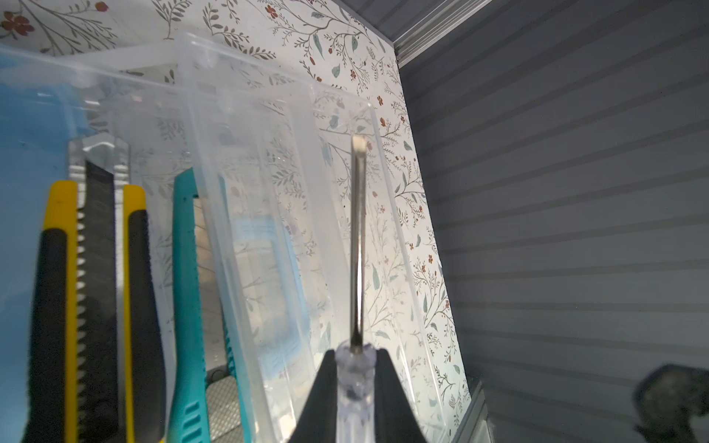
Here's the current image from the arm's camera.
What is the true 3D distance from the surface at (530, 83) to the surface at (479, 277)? About 36 cm
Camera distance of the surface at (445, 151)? About 56 cm
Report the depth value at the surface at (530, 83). About 45 cm
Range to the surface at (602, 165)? About 40 cm
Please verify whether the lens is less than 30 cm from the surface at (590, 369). No
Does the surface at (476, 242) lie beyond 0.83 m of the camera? No
